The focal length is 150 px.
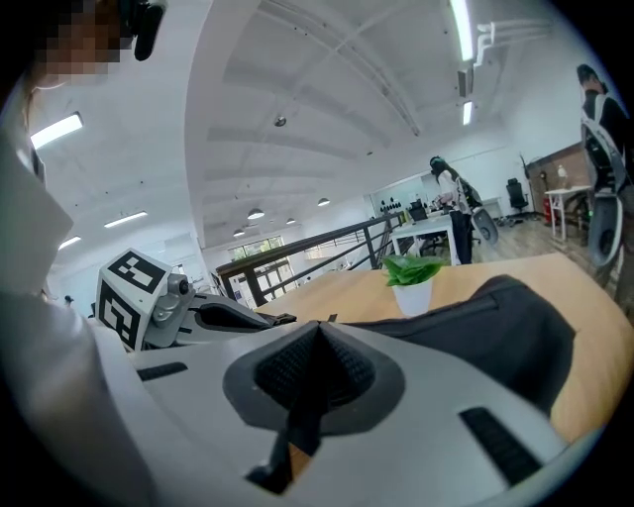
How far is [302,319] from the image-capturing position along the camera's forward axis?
19.45 inches

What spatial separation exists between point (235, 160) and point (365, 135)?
3.92 m

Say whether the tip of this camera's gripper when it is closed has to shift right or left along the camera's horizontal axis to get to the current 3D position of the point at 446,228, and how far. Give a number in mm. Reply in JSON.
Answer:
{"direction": "right", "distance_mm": 1437}

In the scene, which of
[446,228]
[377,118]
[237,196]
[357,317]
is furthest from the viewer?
[237,196]

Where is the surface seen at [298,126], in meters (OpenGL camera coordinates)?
(-0.474, 2.959, -3.006)

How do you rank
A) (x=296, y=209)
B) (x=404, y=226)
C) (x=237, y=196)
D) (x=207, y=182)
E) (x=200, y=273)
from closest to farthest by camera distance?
(x=404, y=226)
(x=207, y=182)
(x=200, y=273)
(x=237, y=196)
(x=296, y=209)

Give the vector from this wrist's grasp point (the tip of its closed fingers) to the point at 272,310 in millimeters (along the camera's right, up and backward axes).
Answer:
(-202, -231, -540)

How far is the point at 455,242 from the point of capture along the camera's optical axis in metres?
1.44

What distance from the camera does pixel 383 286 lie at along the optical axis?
53.9 cm

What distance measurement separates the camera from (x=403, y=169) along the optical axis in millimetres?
4723

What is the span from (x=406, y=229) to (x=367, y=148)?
439.7 cm

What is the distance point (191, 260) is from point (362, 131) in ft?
21.79

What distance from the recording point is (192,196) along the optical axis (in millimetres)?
1770

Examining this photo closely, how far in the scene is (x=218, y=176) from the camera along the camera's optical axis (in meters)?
3.66

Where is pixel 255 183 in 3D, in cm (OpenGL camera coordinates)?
(-220.7, 227.8, -476.7)

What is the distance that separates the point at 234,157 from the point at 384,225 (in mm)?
5486

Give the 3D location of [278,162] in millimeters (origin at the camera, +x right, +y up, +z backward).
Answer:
(-1251, 2728, -4292)

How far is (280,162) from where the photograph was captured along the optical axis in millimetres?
4328

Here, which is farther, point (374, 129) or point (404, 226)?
point (374, 129)

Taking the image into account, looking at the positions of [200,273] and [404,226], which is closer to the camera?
[404,226]

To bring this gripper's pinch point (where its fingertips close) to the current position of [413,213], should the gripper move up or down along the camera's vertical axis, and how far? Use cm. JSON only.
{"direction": "up", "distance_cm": 80.2}

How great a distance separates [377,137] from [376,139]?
4.19 inches

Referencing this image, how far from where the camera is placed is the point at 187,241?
391.1 centimetres

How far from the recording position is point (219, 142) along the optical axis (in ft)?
8.42

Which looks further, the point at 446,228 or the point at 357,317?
the point at 446,228

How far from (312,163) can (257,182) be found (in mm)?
2099

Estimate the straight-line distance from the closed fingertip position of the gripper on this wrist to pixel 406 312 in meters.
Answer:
0.34
